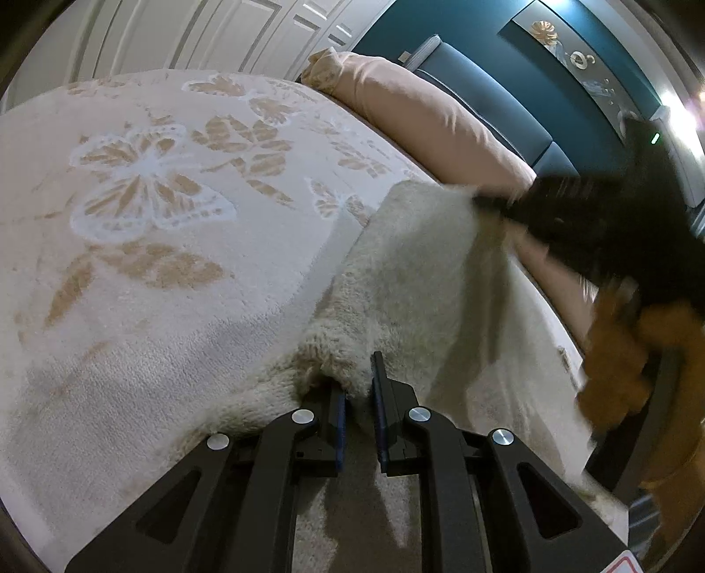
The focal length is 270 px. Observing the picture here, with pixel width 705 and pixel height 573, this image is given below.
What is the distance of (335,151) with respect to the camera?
0.276 m

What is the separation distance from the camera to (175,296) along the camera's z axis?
0.085m

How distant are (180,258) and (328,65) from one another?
2.144ft

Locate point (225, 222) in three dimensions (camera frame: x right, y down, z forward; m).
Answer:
(-0.063, -0.035, 0.121)

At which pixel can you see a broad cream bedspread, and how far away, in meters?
[146, 282], 0.079 meters

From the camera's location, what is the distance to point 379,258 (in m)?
0.153

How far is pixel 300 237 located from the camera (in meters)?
0.150

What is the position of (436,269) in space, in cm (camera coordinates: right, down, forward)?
(5.3, -1.6, 16.9)

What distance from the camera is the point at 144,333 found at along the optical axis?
7.0 centimetres

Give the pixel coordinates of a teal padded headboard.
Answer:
(494, 97)

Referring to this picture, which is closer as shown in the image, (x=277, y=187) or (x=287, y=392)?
(x=287, y=392)

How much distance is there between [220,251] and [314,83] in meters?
0.627

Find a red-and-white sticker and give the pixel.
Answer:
(617, 567)

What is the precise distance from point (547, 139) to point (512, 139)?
0.870 ft

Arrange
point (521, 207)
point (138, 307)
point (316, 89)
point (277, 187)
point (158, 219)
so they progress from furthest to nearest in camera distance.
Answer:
point (316, 89), point (277, 187), point (521, 207), point (158, 219), point (138, 307)

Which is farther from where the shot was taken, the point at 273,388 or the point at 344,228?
the point at 344,228

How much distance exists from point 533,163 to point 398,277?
68.15 inches

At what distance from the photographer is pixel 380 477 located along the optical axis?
3.62 inches

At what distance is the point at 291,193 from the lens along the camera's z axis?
0.171 meters

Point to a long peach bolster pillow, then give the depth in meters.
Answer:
(423, 128), 0.528 meters

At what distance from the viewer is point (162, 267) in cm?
8.7

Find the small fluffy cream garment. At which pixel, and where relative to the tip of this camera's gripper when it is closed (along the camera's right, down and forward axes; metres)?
[414,273], offset (0.036, -0.047, 0.029)
